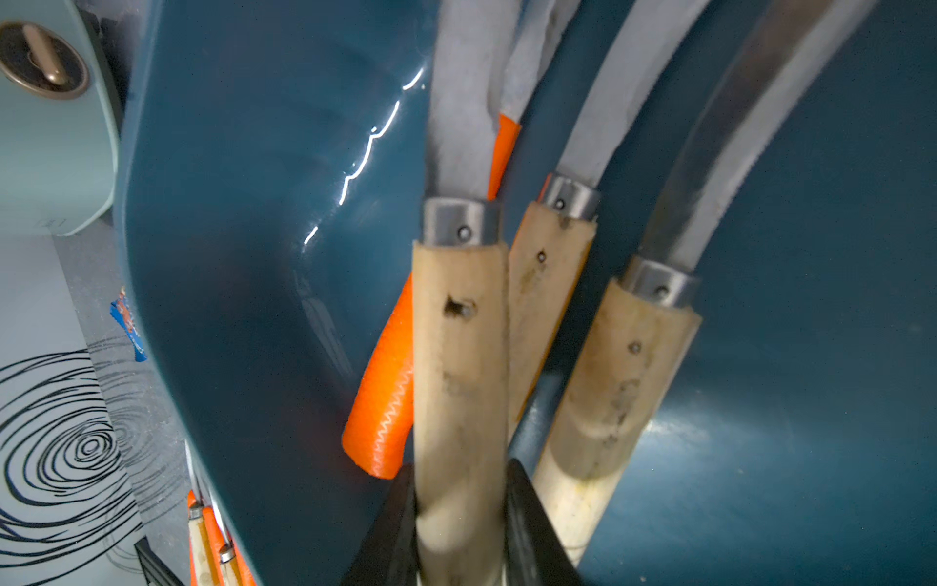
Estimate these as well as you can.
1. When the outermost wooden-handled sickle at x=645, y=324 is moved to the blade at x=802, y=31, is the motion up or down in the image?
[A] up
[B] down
A
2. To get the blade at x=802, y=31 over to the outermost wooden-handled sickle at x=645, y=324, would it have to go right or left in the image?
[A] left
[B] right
A
